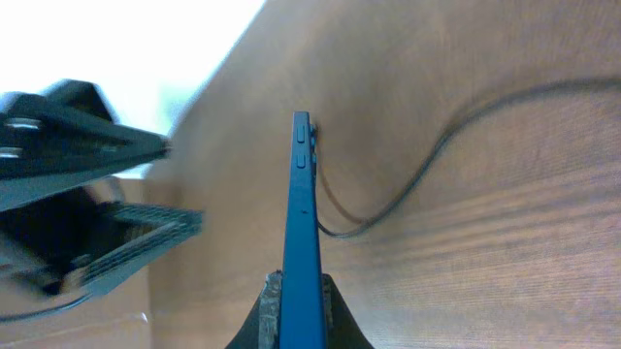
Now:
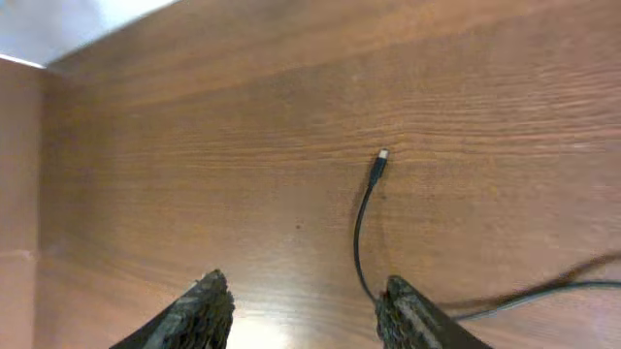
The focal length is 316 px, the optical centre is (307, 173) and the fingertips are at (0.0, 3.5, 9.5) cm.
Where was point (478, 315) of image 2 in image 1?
[390, 211]
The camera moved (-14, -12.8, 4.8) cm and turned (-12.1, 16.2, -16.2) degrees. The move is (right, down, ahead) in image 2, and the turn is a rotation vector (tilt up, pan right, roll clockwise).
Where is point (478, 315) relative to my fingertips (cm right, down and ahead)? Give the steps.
Match in image 1: (390, 211)
Lens distortion: small
Corrected for the turn = (390, 211) rotated by (12.1, -16.2, 16.2) degrees = (295, 153)
Parallax in x = 295 - 478 = -183 px
Pixels from centre = 295 - 307 = -12 px
Depth = (focal length * move right - pixels from centre * move ahead) / parallax = (316 * (-14) - (-12) * 4.8) / (-183) = (-4424 - (-57.6)) / (-183) = -4366.4 / (-183) = 23.9 cm
Right of the camera ~ 13.2 cm
Down from the camera ~ 10.8 cm
Offset = (right, down, depth) - fingertips = (13.2, 10.8, 23.9) - (0.0, 3.5, 9.5) = (13.2, 7.3, 14.4) cm
Between the fingers? no
